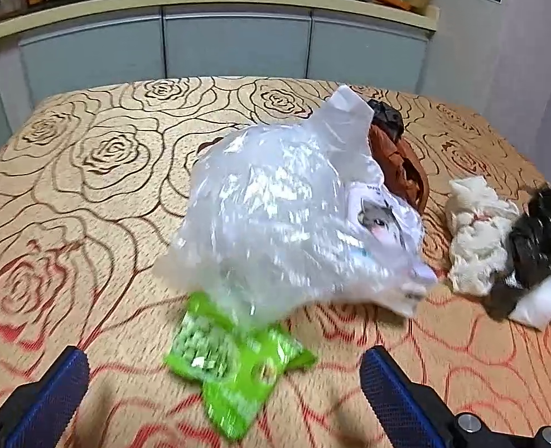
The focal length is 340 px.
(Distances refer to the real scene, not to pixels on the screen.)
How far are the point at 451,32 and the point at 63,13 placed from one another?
3.211ft

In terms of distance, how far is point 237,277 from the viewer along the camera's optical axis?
113 millimetres

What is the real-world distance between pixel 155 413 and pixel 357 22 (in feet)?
3.099

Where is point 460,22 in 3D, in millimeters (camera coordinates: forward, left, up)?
(711, -518, 547)

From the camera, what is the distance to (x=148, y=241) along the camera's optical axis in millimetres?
192

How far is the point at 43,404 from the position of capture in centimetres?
6.5

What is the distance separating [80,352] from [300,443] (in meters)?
0.094

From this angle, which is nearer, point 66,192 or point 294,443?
point 294,443

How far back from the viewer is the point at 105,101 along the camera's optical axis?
0.349m

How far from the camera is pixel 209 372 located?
0.410ft

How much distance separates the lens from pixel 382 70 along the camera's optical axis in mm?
892

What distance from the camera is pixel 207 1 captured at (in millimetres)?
664

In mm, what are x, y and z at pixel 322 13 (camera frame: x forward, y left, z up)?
(750, -138, 533)

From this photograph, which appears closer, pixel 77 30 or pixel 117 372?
pixel 117 372

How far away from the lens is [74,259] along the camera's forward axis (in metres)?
0.174

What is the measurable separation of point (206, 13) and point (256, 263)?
2.557ft

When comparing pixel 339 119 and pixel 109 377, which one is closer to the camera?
pixel 109 377

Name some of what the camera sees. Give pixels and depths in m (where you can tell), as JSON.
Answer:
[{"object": "crumpled clear plastic bag", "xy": [279, 221]}, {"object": "rose-patterned table", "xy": [56, 221], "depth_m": 0.196}, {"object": "white tissue", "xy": [479, 232], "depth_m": 0.195}, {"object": "green wrapper", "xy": [234, 377], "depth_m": 0.123}, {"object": "brown wrapper", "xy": [401, 154], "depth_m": 0.222}, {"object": "black bag", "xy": [546, 237]}]
